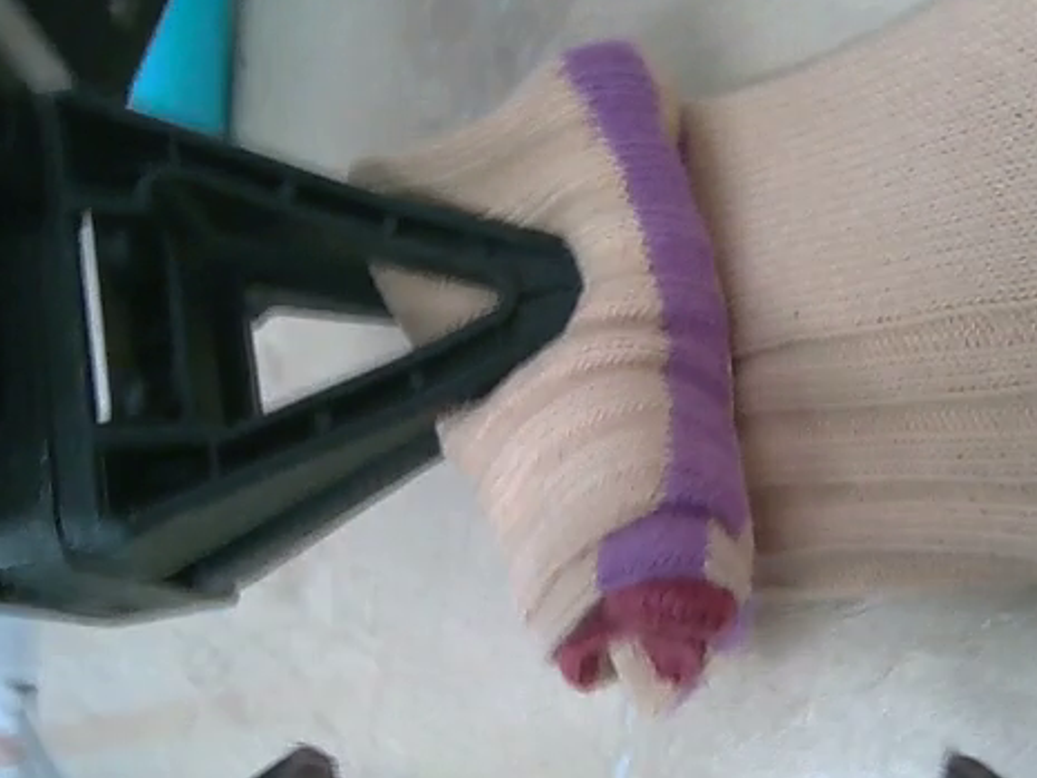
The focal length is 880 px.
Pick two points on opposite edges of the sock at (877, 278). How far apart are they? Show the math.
Real size: about 7.9 cm
Endpoints: (848, 47), (916, 584)
Apparent size = sqrt((916 - 848)^2 + (584 - 47)^2) = 541 px
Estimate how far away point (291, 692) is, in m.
0.282
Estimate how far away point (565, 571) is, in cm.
12.2
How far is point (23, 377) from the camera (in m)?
0.112
